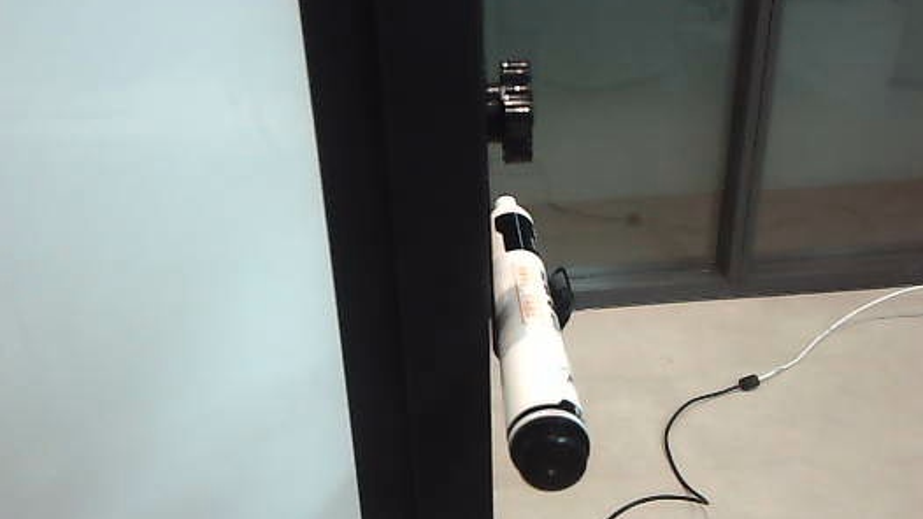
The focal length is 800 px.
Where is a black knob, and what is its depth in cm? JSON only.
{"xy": [511, 95], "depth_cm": 16.8}
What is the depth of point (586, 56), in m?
1.763
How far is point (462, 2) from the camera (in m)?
0.148
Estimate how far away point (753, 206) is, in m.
1.923
